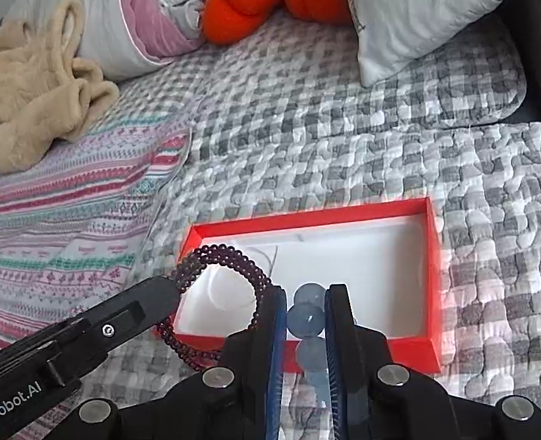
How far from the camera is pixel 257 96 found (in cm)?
55.2

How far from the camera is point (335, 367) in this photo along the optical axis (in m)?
0.09

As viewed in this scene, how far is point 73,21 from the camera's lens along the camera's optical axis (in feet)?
2.68

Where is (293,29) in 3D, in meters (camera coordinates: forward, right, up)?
(0.685, 0.038, 0.348)

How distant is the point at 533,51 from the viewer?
12.29 inches

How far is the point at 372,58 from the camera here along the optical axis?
426 millimetres

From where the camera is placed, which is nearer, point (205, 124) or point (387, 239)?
point (387, 239)

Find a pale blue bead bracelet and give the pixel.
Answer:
(308, 317)

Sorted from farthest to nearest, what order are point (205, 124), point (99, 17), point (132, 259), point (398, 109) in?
1. point (99, 17)
2. point (205, 124)
3. point (132, 259)
4. point (398, 109)

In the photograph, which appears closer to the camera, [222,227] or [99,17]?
[222,227]

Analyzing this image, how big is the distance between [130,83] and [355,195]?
2.663 feet

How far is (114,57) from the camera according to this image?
0.84 m

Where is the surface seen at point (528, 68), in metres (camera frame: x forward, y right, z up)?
(0.344, 0.274, 0.159)

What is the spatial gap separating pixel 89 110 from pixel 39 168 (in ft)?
0.59

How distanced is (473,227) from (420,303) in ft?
0.32

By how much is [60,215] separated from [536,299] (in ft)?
2.41

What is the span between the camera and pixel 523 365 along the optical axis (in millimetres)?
192

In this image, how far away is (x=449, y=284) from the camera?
25.1cm
